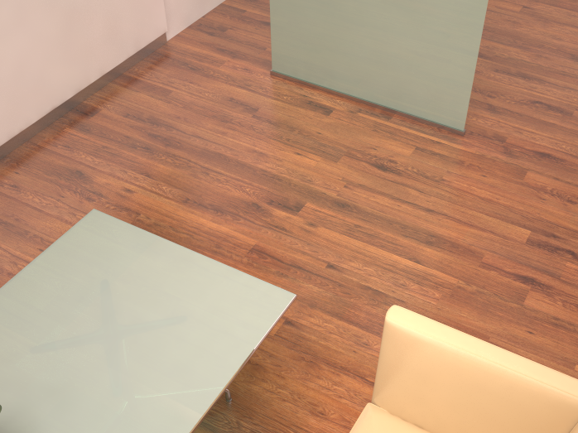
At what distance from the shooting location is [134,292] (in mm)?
2638

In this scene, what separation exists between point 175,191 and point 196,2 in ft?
6.21

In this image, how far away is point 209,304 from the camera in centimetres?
259

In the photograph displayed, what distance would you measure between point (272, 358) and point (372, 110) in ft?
6.35

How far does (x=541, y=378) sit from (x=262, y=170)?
2.29m

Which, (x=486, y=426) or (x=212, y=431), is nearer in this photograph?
(x=486, y=426)

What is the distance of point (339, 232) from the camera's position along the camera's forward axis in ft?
12.0

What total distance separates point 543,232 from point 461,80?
3.25ft

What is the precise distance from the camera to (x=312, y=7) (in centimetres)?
431

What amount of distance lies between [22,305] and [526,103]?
3234 mm

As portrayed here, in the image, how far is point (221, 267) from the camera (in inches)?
107

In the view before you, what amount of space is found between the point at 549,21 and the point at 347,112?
192 cm

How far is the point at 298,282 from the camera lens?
342 centimetres

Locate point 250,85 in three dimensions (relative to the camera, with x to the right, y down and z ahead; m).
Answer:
(-0.24, -0.82, 4.68)

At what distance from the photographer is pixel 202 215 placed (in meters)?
3.78

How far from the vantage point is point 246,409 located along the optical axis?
2.92 m

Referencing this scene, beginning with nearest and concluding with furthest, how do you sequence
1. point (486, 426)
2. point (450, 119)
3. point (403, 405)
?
point (486, 426) < point (403, 405) < point (450, 119)

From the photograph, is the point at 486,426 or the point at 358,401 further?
the point at 358,401

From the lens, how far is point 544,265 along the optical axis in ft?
11.4

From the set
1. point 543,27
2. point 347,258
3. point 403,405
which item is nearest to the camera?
point 403,405

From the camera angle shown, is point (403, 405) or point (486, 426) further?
point (403, 405)

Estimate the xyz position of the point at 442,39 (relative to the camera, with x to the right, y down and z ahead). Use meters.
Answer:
(0.84, -0.96, 3.98)

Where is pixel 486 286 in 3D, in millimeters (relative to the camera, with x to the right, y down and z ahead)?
(931, 328, 3386)
